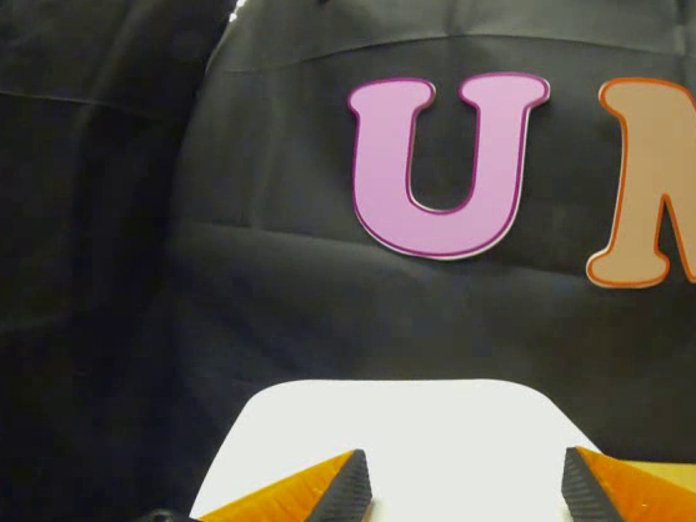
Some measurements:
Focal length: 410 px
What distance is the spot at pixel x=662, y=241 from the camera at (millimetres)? 369mm
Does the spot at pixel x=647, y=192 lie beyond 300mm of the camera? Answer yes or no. Yes
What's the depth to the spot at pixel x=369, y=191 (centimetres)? 60.4cm
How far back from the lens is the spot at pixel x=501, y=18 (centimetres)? 45.3cm
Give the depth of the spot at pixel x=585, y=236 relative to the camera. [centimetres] 43.2cm
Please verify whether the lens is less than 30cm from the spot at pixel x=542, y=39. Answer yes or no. No
